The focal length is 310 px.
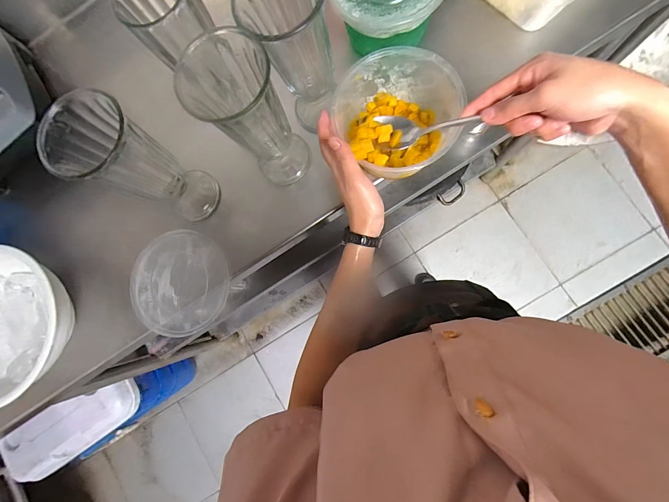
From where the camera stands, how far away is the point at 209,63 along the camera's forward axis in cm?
30.0

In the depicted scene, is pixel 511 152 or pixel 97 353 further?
pixel 511 152

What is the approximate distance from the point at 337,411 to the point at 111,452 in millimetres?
1654

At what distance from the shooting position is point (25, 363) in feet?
1.425

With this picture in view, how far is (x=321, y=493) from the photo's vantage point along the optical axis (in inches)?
6.81

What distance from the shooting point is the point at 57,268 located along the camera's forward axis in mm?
450

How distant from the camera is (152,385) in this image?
0.963 m

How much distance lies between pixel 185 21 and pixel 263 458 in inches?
16.36

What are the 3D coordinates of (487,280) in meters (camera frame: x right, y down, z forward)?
(0.612, 0.119, 1.247)

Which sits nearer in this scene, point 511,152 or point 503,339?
point 503,339

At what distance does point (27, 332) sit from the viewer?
44.8 centimetres

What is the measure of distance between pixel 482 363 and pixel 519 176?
1.262 m

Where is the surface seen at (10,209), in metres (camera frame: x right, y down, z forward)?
(-0.573, -0.073, 0.552)

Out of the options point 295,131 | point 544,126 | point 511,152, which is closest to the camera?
point 544,126

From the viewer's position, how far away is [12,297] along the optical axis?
1.435ft

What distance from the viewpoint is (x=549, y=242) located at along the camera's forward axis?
4.002ft

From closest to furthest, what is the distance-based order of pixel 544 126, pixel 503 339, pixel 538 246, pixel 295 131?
pixel 503 339
pixel 544 126
pixel 295 131
pixel 538 246

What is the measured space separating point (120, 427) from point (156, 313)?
0.774 metres

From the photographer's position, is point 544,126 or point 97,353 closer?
point 544,126

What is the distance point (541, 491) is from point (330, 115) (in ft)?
1.182

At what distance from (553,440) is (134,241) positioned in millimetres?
630

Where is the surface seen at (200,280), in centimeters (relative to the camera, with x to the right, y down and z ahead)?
(-19.0, 4.2, 44.3)

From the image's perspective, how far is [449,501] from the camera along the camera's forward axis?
14.7 cm
